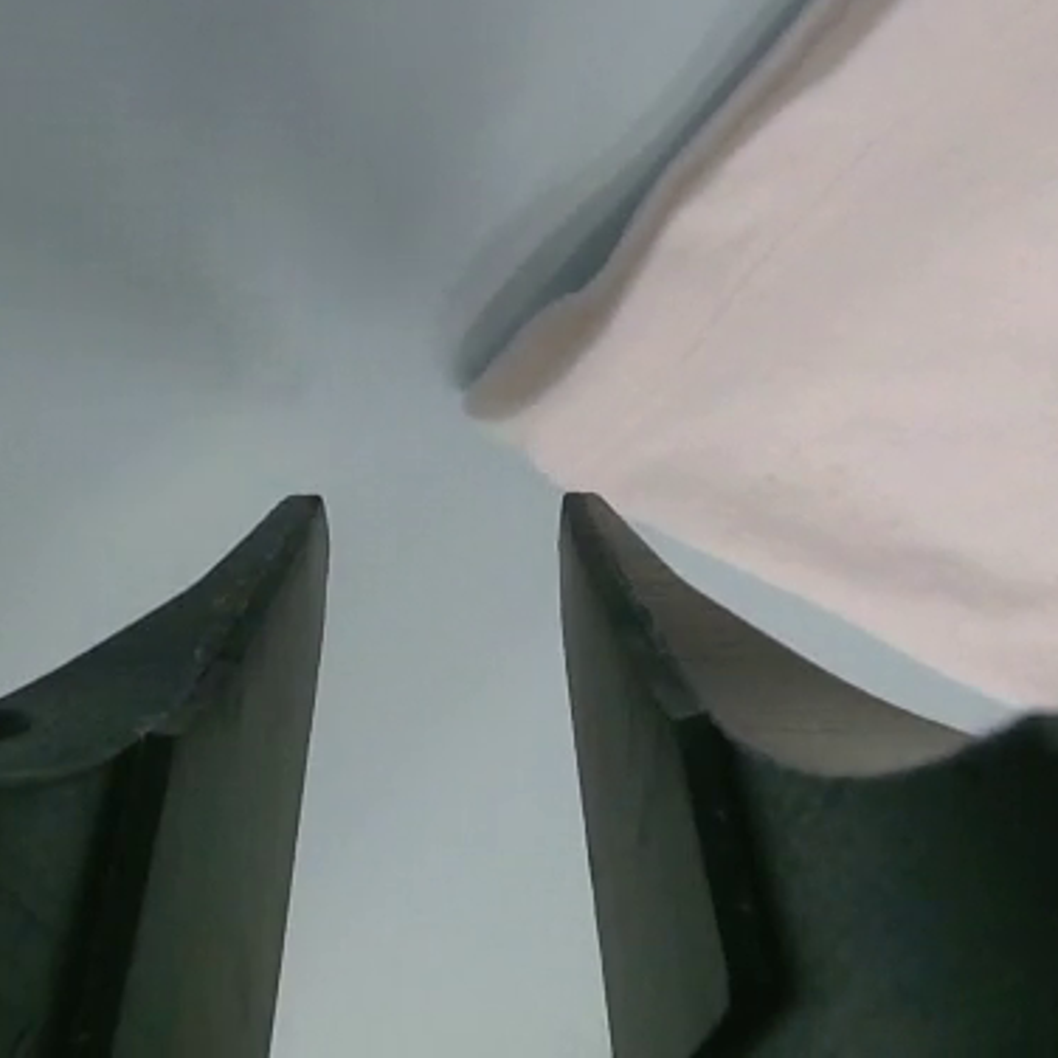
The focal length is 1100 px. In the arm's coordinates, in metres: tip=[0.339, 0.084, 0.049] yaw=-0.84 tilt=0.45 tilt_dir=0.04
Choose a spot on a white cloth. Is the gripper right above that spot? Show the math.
White cloth: at (963, 339)
Going straight down, the gripper lands at: (378, 400)
Error right in the picture ~ 0.111 m
Error up in the picture ~ -0.005 m (measured in the arm's xy plane; from this camera angle, the point appears above the landing spot)
Picture right, in the arm's axes = (cos(yaw), sin(yaw)) = (cos(-0.84), sin(-0.84)) = (0.667, -0.745)
Picture up, in the arm's axes = (-sin(yaw), cos(yaw)) = (0.745, 0.667)
Move = error right * picture right + error up * picture up = 0.111 * (0.667, -0.745) + (-0.005) * (0.745, 0.667) = (0.070, -0.086) m
Target = tip + move = (0.339, 0.084) + (0.070, -0.086) = (0.409, -0.002) m
Distance to move = sqrt(0.070**2 + (-0.086)**2) = 0.111 m
Lined up (within 0.02 m)? 0.111 >= 0.02, so no
